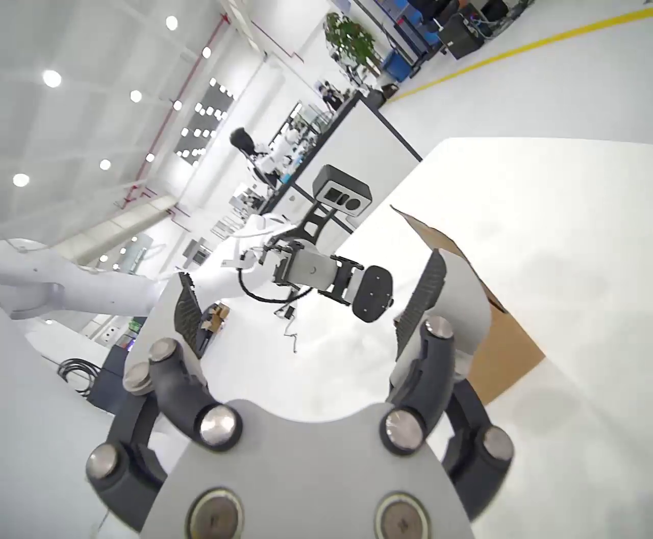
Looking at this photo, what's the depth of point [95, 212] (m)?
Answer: around 5.12 m
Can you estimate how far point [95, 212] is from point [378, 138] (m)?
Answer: around 6.75 m
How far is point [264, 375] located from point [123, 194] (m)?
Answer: around 6.01 m
